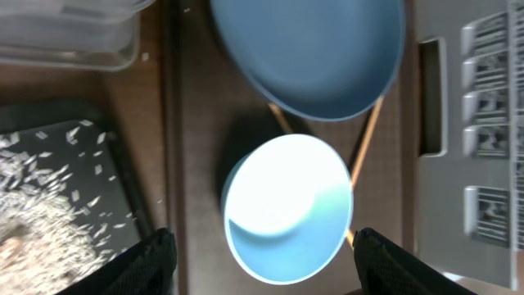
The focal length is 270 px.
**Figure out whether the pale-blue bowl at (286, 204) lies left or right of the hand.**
right

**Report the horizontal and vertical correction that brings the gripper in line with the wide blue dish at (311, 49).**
0.049 m to the right, 0.043 m up

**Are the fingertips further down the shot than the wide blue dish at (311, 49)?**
yes

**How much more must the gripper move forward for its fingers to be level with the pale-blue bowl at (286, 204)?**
0.135 m

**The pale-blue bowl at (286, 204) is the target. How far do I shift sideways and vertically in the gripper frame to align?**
0.022 m to the right, 0.089 m down

